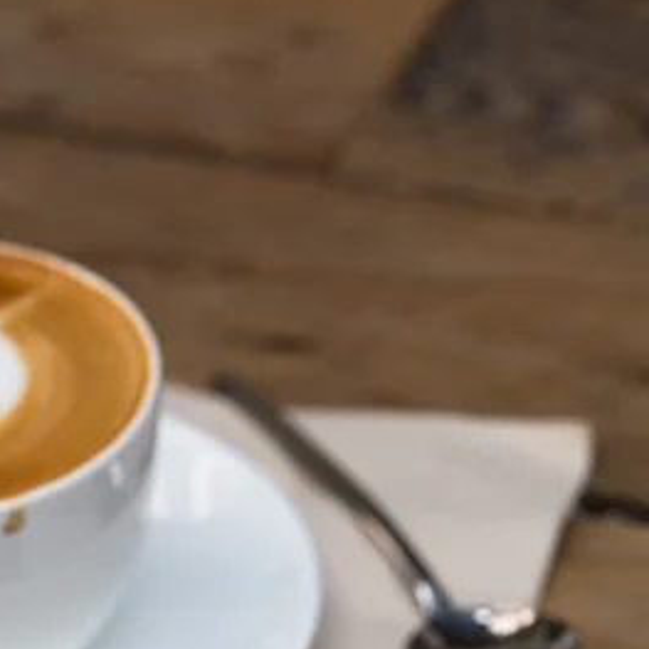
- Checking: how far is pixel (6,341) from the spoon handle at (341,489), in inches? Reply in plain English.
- The estimated distance from the spoon handle at (341,489) to pixel (6,341) is 4 in.
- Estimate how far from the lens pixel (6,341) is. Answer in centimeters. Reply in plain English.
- Pixel (6,341) has a depth from the camera of 69 cm.
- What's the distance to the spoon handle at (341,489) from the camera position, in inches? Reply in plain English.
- The estimated depth of the spoon handle at (341,489) from the camera is 29 in.
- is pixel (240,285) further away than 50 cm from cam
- Yes.
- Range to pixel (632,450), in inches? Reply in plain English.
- The depth of pixel (632,450) is 30 in.
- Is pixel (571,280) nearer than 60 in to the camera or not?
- Yes.
